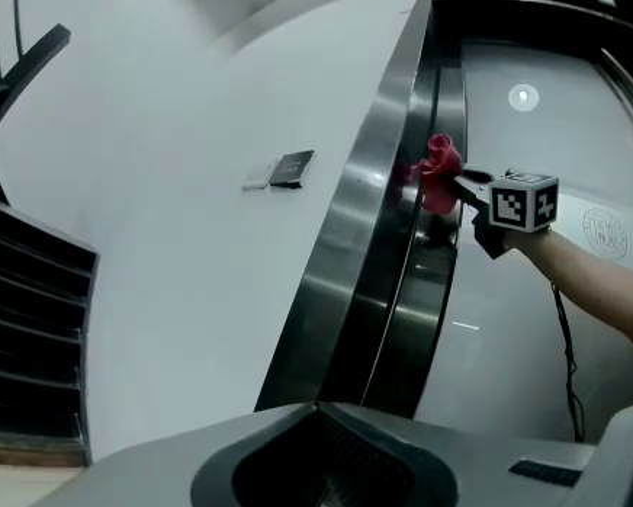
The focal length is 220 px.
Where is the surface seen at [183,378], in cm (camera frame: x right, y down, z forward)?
(-26.6, 23.8, 35.2)

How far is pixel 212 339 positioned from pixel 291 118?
1.905 feet

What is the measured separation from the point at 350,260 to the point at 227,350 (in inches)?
10.10

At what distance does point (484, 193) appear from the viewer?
28.8 centimetres

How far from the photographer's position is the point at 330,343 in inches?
8.54

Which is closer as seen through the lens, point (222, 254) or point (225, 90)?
point (222, 254)

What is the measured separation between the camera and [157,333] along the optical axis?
45.9 cm

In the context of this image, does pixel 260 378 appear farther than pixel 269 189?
No

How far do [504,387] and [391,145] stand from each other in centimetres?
43.5

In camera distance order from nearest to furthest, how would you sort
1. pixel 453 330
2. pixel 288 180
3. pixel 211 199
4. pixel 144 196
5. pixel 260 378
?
pixel 260 378 < pixel 453 330 < pixel 288 180 < pixel 211 199 < pixel 144 196

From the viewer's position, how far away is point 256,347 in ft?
1.004

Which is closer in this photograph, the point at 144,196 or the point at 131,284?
the point at 131,284

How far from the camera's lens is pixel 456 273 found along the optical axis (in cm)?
37.8

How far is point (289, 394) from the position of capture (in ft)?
0.688

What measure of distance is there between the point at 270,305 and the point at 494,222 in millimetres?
357

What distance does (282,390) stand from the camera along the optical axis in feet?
0.707

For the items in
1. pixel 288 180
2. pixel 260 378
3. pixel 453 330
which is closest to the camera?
pixel 260 378

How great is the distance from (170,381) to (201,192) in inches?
20.99

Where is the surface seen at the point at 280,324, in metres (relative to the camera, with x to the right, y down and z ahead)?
(-0.052, 0.102, 0.303)

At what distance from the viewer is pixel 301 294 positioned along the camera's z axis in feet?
0.852

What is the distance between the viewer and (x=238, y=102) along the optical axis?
88.0cm

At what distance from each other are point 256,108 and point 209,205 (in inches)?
17.21

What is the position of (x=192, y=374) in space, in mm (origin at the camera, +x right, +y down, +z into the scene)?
(-239, 222, 345)
